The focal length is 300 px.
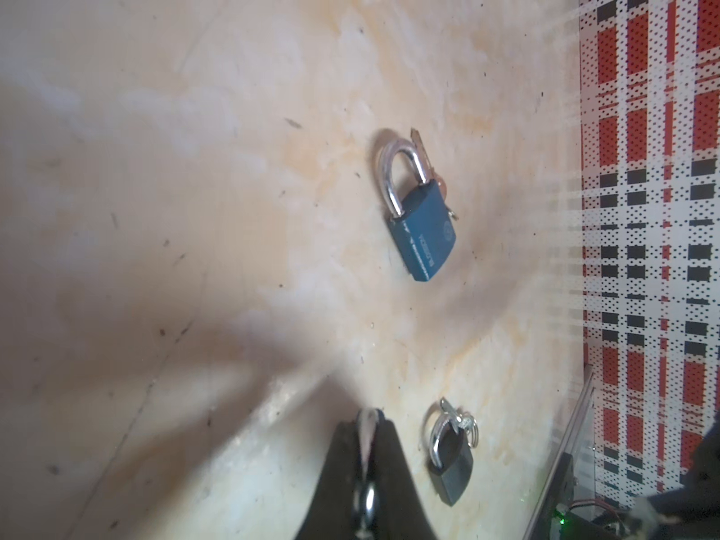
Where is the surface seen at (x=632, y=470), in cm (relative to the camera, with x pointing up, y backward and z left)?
(-34.5, -55.7, -50.3)

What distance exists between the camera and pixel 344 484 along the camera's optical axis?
2.69 inches

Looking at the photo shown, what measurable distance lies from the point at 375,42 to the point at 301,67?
0.152ft

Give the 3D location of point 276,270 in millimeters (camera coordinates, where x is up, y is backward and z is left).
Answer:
(0, -106, 29)

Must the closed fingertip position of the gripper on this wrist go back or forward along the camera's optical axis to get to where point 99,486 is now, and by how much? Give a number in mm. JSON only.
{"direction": "back", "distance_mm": 18}

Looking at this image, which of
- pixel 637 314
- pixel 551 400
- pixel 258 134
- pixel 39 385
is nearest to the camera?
pixel 39 385

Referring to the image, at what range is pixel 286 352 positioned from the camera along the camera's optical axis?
11.1cm

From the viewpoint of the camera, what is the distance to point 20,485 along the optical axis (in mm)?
67

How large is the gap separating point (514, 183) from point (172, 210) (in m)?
0.260

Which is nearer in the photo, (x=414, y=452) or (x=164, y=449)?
(x=164, y=449)

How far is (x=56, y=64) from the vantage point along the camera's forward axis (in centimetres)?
6.8

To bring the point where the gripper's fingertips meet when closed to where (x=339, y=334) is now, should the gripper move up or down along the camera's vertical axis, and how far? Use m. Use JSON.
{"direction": "up", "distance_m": 0.025}

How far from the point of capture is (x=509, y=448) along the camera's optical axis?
27.1cm

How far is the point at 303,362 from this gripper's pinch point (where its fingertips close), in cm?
3.5

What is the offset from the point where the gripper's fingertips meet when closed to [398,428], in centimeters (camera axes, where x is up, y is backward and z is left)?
(-2.7, -6.4, -1.9)

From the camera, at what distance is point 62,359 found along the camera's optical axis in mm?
71

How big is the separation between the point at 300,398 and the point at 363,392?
1.33 inches

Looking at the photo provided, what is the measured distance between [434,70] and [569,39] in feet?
1.135

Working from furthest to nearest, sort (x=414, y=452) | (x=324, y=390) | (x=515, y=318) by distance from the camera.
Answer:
(x=515, y=318) > (x=414, y=452) > (x=324, y=390)

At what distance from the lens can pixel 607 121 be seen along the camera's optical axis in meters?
0.464

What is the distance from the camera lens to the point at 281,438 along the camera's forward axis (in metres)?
0.112

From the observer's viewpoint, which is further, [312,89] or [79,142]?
[312,89]

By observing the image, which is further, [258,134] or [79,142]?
[258,134]

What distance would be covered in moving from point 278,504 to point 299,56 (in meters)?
0.152

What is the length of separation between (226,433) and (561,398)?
451mm

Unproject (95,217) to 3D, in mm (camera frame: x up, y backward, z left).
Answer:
(12, -73, 63)

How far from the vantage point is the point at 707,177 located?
0.405m
